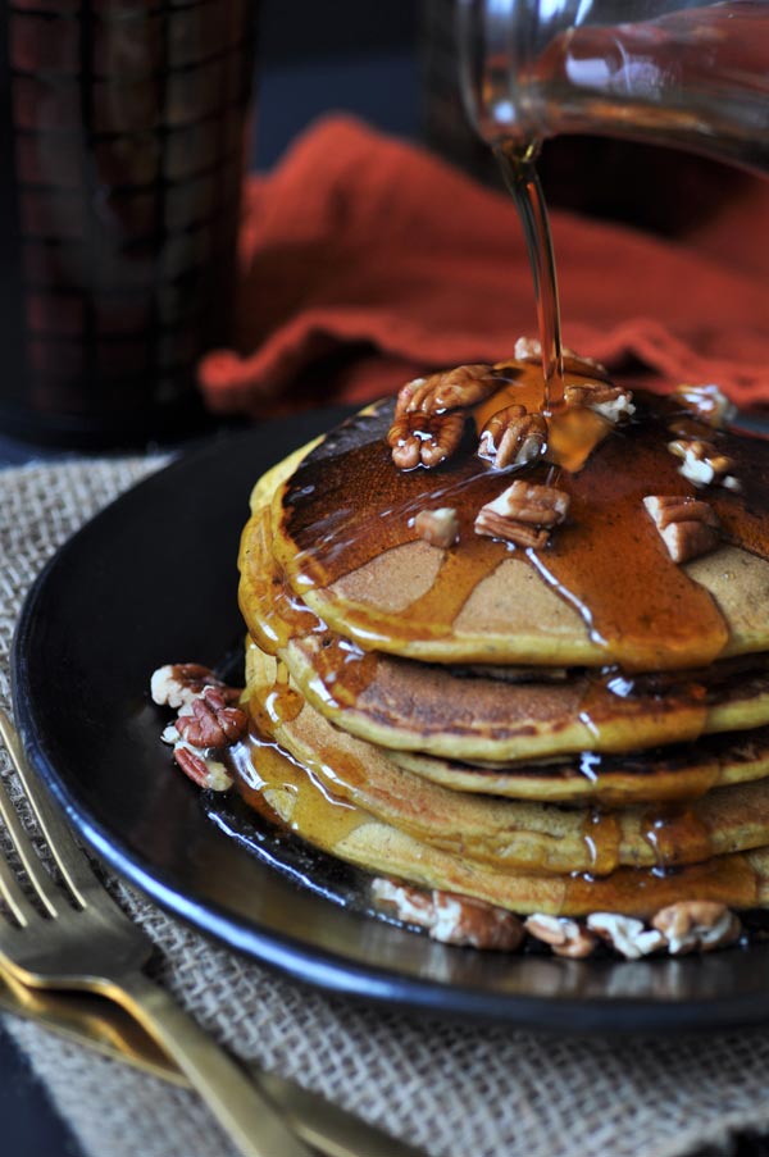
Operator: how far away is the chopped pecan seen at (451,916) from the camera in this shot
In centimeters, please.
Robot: I'd estimate 35.3 cm.
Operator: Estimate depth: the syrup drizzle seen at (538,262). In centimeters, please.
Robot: Looks like 40.4 cm.
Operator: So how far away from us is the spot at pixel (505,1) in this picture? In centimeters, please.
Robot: I'd say 38.9 cm.
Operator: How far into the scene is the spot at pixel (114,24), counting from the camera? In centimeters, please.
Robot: About 48.0 cm.
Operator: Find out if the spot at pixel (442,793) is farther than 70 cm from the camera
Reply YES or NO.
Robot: NO
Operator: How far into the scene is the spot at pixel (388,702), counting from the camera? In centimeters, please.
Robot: Maybe 36.4 cm.
